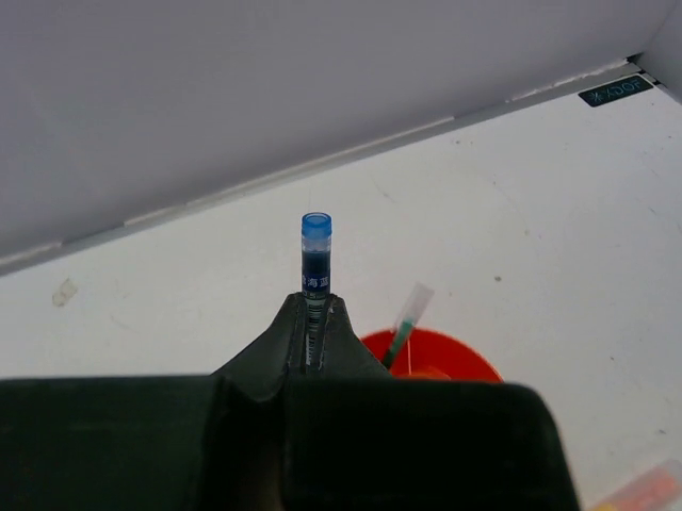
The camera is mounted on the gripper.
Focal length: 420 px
### What's the camera's distance to pixel (454,241)? Use centimeters. Round it. Write numbers in words.
forty-seven centimetres

### How far do you reckon pixel (498,126) is from pixel (454,241)? Use centimeters. Round it. Write numbers in words.
twenty centimetres

### Is pixel (620,227) less than 30 centimetres from the camera?
nope

### the camera and pixel (645,238) more than 60 centimetres apart?
nope

### Please compare pixel (498,126) and pixel (668,369) and say which is nearer to the camera.
pixel (668,369)

